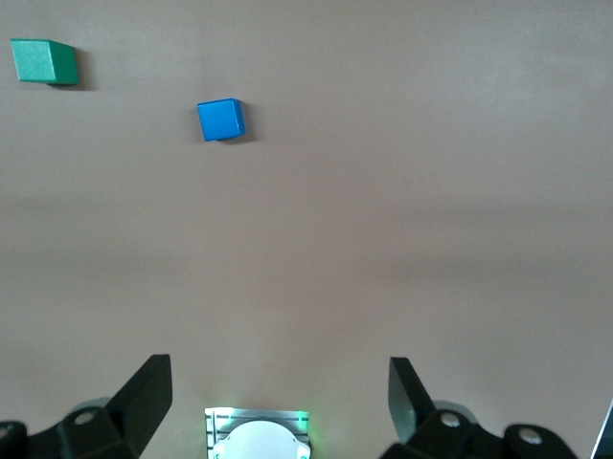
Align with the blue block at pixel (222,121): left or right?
left
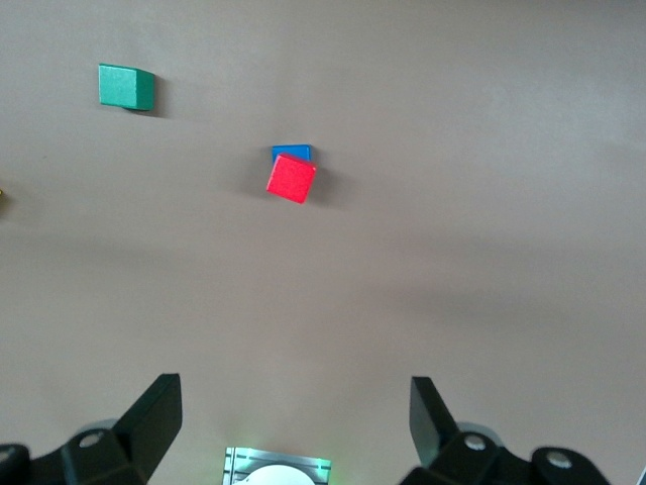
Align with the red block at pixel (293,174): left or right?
left
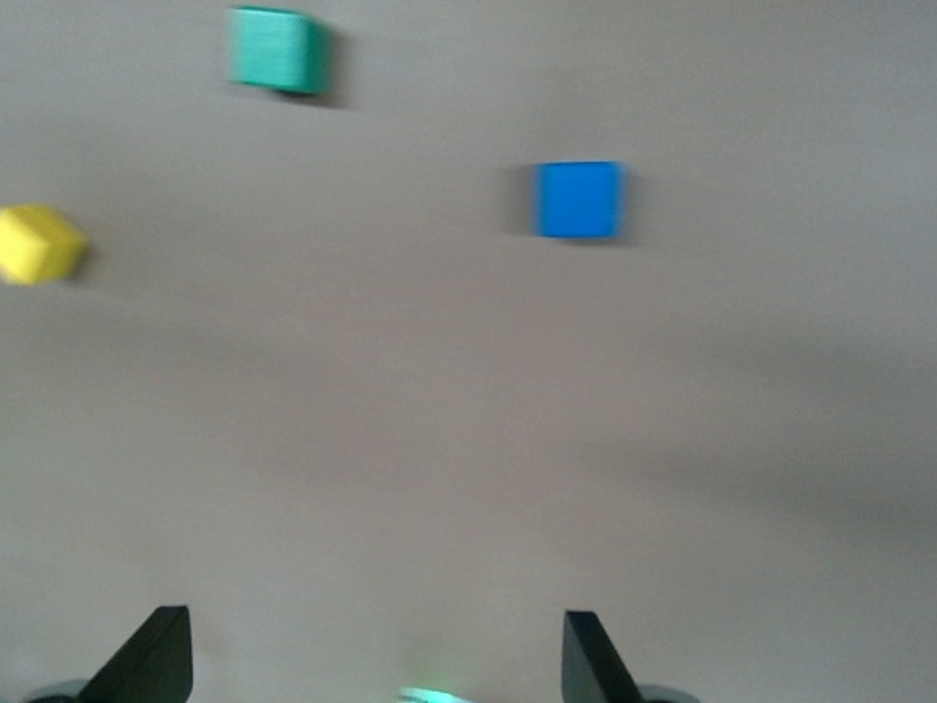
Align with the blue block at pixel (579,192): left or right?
right
